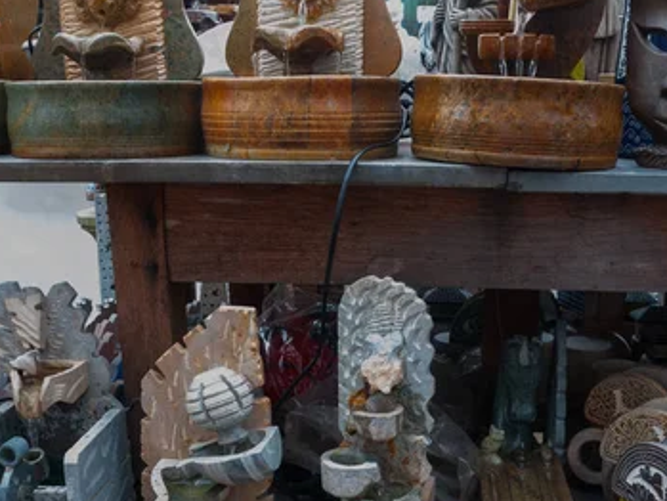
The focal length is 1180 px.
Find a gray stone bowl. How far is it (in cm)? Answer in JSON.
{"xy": [104, 119], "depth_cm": 117.5}
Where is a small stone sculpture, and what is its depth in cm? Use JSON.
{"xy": [383, 404], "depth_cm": 114.6}
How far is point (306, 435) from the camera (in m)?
1.51
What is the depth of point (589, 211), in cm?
122.4
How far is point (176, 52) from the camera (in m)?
1.26
